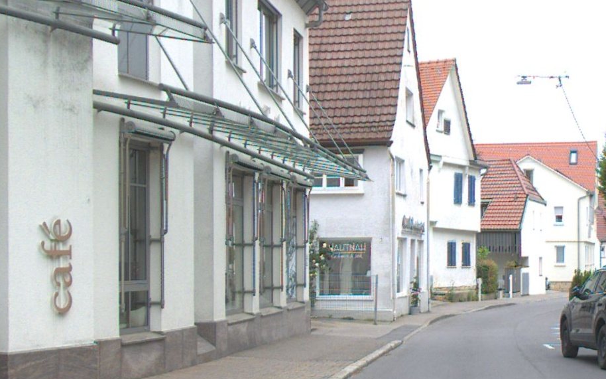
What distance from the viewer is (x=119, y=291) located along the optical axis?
44.8 ft

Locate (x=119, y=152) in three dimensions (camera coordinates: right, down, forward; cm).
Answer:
(-225, -43, 1371)

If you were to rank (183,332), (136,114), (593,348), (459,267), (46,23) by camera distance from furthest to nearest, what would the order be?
(459,267) > (593,348) > (183,332) > (136,114) > (46,23)

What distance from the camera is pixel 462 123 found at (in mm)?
47844

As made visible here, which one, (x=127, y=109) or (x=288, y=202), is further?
(x=288, y=202)

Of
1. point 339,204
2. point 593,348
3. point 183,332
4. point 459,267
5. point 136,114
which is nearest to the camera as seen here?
point 136,114

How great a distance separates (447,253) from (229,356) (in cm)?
3155

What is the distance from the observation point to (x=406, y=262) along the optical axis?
33203mm

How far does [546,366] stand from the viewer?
16110 millimetres

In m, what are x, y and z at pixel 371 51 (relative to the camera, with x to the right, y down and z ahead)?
(2.15, -4.09, 33.59)

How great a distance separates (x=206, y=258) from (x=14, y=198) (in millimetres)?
5602

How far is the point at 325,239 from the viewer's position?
31.4 metres

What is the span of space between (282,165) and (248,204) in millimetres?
2027

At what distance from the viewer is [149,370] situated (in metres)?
14.3

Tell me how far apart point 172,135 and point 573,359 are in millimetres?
7958

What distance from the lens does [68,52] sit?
12538 mm

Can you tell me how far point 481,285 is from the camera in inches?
2066

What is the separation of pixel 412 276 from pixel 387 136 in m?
5.85

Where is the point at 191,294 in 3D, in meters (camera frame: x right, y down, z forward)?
(-1.60, 1.45, 15.76)

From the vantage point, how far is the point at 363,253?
37.9 m

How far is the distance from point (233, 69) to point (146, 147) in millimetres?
4097

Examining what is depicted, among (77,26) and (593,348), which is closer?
(77,26)

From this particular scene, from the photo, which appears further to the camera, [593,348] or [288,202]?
[288,202]
